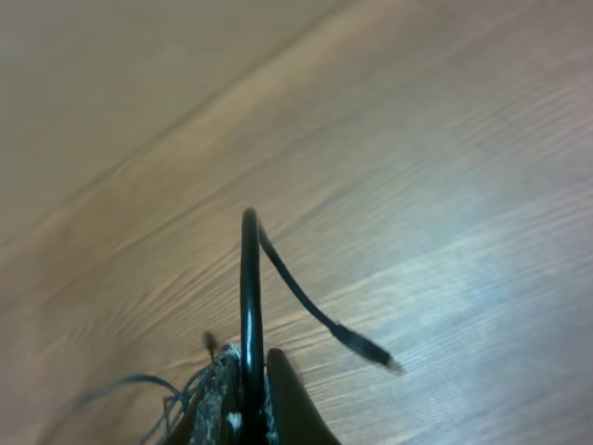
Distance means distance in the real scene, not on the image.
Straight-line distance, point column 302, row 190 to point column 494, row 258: 24.1 centimeters.
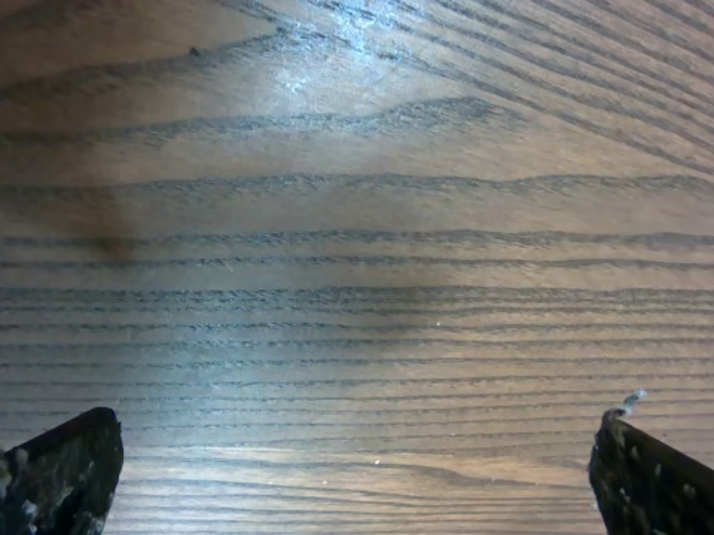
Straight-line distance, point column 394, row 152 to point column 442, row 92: 1.8 centimeters.
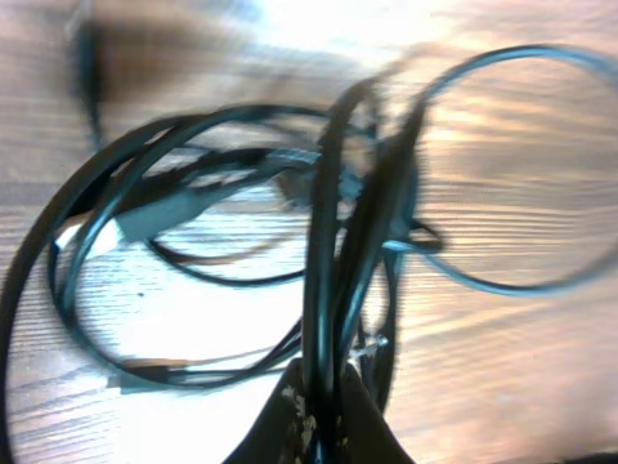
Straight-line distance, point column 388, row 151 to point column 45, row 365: 20.3 centimeters.
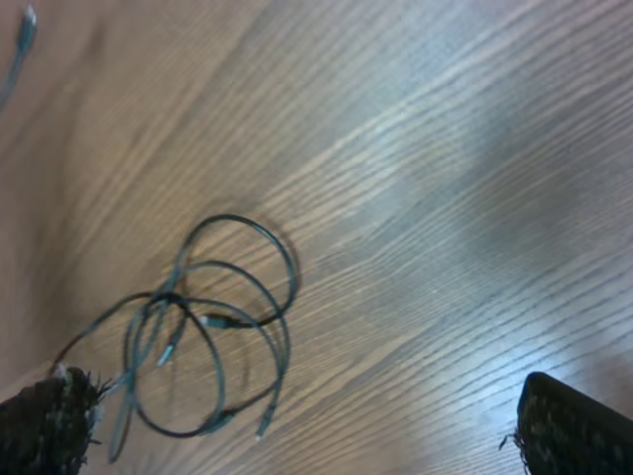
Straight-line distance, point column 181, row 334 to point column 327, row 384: 15.9 centimeters.
